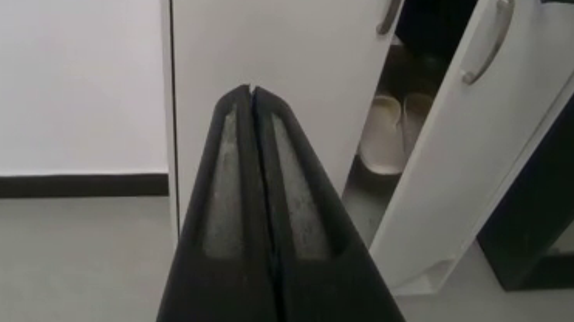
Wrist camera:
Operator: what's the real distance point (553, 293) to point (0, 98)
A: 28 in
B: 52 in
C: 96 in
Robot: B: 52 in
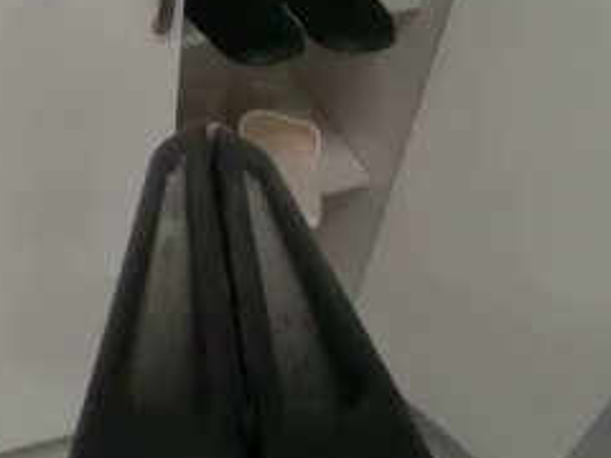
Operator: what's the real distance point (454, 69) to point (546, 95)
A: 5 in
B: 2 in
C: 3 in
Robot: C: 3 in
